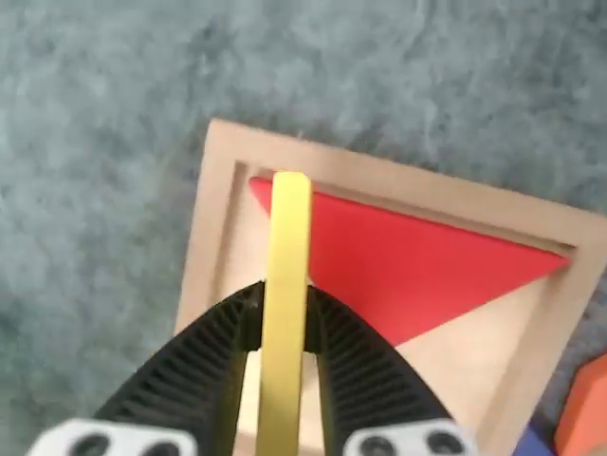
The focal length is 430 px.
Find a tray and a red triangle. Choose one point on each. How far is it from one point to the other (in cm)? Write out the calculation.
Tray: pixel (211, 209), depth ≈ 13.3 cm
Red triangle: pixel (408, 267), depth ≈ 13.4 cm
Offset in the image plane ≈ 6.4 cm
Depth offset = 13.4 - 13.3 = 0.1 cm
Straight-line distance = sqrt(offset in the image plane^2 + depth offset^2) = sqrt(6.4^2 + 0.1^2) = 6.4 cm
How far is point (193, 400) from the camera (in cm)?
8.4
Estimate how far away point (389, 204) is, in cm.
13.2
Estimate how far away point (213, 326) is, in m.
0.106
